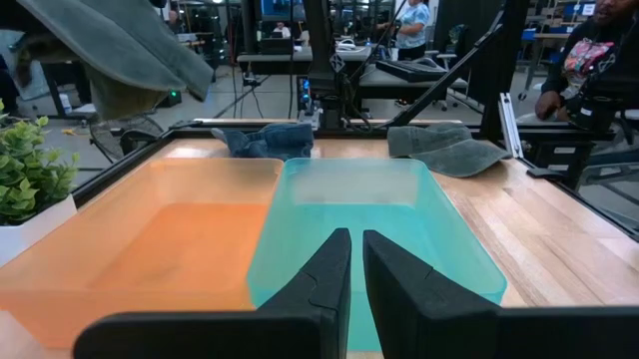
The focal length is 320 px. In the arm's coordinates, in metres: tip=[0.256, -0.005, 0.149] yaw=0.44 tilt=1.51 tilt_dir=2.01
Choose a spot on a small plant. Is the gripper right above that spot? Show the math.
Small plant: pixel (30, 165)
Spot straight below the gripper: below the image
Offset right in the image ≈ -0.287 m
Offset up in the image ≈ 0.191 m
Image right, in the arm's axes = (cos(yaw), sin(yaw)) = (cos(0.44), sin(0.44)) = (0.905, 0.426)
Image up, in the arm's axes = (-sin(yaw), cos(yaw)) = (-0.426, 0.905)
Move = offset right · image right + offset up · image up = -0.287 · (0.905, 0.426) + 0.191 · (-0.426, 0.905) = (-0.341, 0.051) m
New position = tip + move = (0.256, -0.005) + (-0.341, 0.051) = (-0.085, 0.046) m
Length of the move = √((-0.341)² + 0.051²) = 0.345 m
Lined up (within 0.02 m)? 0.345 ≥ 0.02, so no
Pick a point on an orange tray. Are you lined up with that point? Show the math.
Orange tray: pixel (151, 250)
Spot straight below the gripper: below the image
Offset right in the image ≈ -0.210 m
Offset up in the image ≈ 0.219 m
Image right, in the arm's axes = (cos(yaw), sin(yaw)) = (cos(0.44), sin(0.44)) = (0.905, 0.426)
Image up, in the arm's axes = (-sin(yaw), cos(yaw)) = (-0.426, 0.905)
Move = offset right · image right + offset up · image up = -0.210 · (0.905, 0.426) + 0.219 · (-0.426, 0.905) = (-0.283, 0.109) m
New position = tip + move = (0.256, -0.005) + (-0.283, 0.109) = (-0.027, 0.104) m
Length of the move = √((-0.283)² + 0.109²) = 0.303 m
Lined up (within 0.02 m)? 0.303 ≥ 0.02, so no
